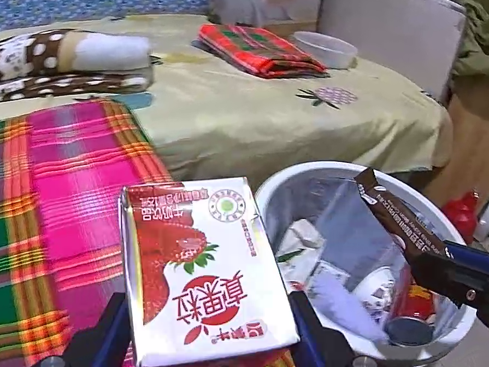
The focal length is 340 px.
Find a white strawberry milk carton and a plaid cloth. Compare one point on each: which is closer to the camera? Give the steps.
White strawberry milk carton: at (210, 310), depth ≈ 9.8 cm
Plaid cloth: at (258, 51), depth ≈ 83.1 cm
Depths: 9.8 < 83.1
Closer to the camera: white strawberry milk carton
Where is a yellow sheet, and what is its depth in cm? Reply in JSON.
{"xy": [212, 120], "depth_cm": 58.0}
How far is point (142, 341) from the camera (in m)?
0.089
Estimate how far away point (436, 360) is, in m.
0.195
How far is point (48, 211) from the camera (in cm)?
26.7
